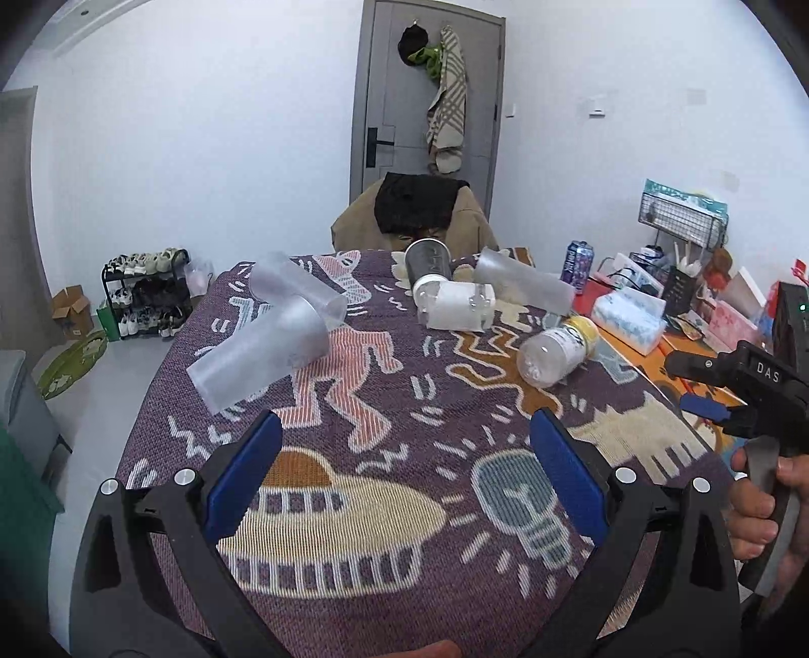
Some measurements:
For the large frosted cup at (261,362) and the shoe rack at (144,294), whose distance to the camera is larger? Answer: The shoe rack
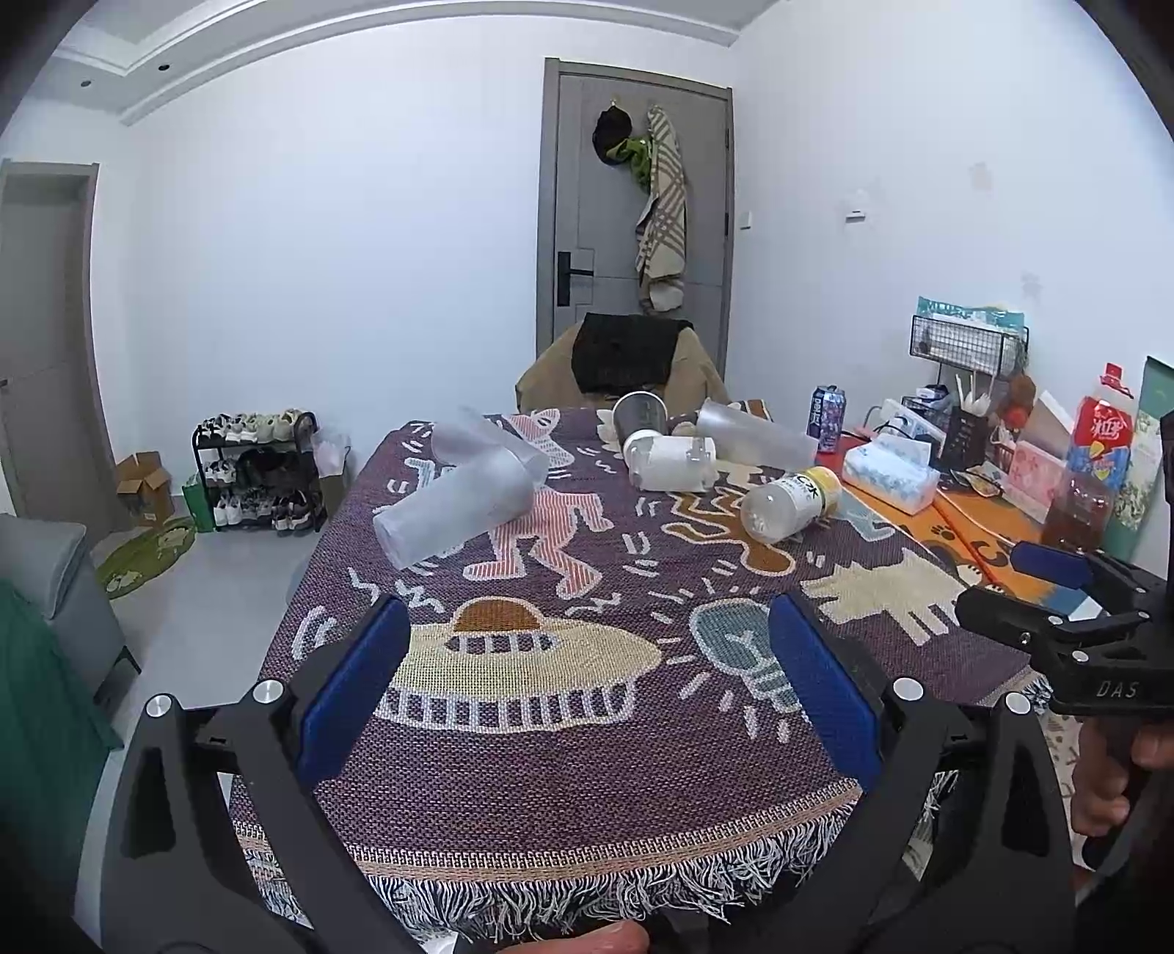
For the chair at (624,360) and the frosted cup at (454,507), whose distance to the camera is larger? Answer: The chair
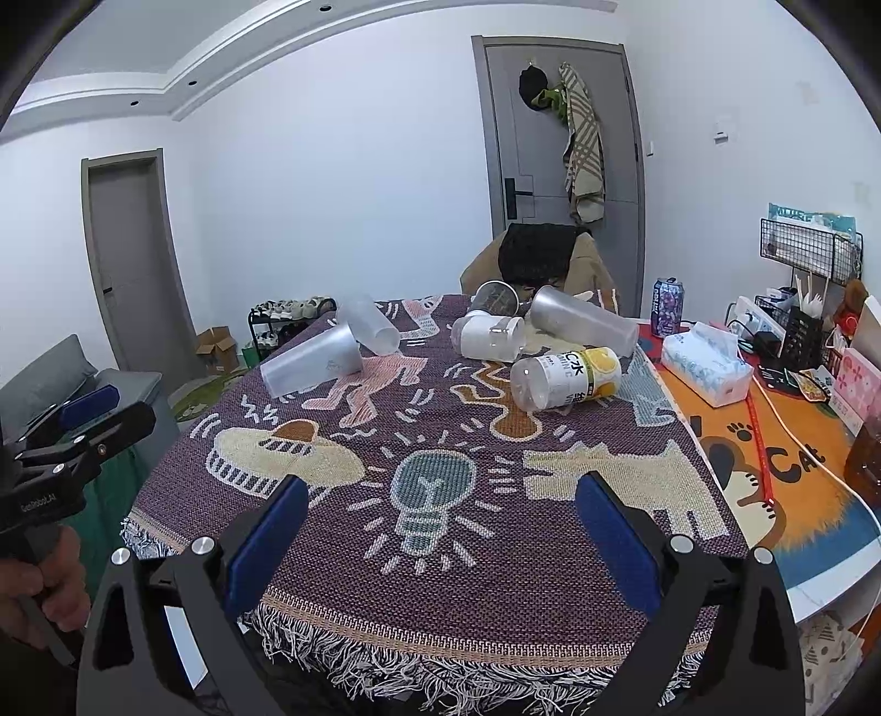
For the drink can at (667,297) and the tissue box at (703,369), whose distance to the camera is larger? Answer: The drink can
